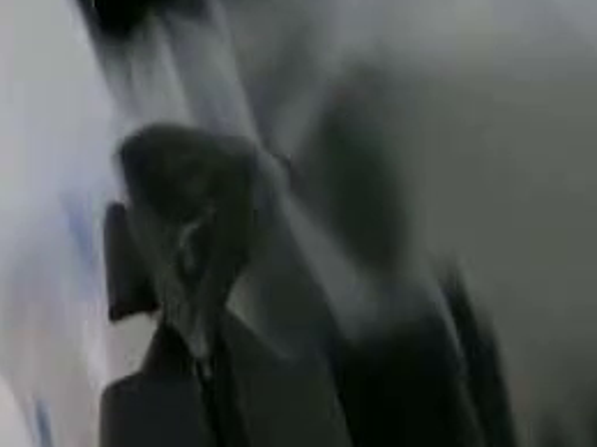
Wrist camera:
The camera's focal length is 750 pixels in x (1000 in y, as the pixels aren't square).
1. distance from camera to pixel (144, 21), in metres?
0.191 metres
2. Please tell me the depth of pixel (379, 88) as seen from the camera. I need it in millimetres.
192 millimetres
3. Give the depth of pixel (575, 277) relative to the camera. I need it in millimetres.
196 millimetres
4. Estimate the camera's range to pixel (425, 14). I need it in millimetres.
197 millimetres
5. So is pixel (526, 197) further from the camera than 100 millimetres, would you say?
yes
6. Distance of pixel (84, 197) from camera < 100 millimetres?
no
